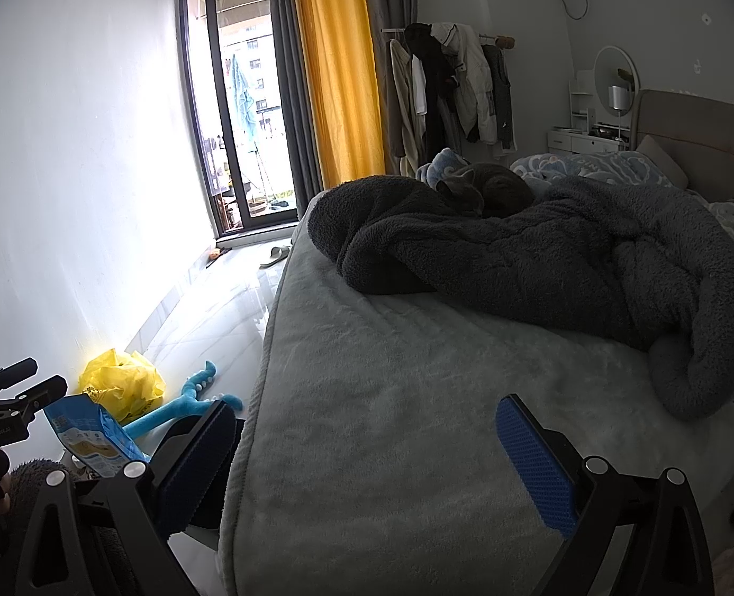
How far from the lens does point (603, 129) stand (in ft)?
5.226

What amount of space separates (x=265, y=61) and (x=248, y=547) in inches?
103.43

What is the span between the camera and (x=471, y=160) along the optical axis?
7.039ft

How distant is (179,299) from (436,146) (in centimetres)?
176.2

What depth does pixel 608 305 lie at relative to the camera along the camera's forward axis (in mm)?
344

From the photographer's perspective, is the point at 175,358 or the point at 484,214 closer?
the point at 484,214

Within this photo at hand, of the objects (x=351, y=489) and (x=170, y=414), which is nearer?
(x=351, y=489)

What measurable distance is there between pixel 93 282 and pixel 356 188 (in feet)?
3.761

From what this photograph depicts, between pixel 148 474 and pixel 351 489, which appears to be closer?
pixel 148 474

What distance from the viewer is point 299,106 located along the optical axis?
173.6 centimetres

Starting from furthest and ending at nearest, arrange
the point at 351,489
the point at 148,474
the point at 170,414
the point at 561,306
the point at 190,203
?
the point at 190,203 > the point at 170,414 > the point at 561,306 > the point at 351,489 > the point at 148,474

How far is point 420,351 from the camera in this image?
1.262 feet

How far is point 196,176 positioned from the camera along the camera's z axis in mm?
2048

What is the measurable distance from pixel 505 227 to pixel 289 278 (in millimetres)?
420

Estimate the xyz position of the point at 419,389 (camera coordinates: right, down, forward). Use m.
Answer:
(0.054, 0.094, 0.322)

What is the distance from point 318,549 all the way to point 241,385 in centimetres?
90.9

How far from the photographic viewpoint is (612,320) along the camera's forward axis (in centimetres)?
34.1

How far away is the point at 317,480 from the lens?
0.239m

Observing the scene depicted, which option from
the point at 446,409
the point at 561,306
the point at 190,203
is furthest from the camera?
the point at 190,203

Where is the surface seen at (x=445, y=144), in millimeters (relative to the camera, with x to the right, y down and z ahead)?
(487, -952, 1816)

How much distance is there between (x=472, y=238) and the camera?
484 mm

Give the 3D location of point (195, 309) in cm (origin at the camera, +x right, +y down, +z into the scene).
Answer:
(-89.1, 5.3, 152.6)

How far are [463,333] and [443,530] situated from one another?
0.264 metres
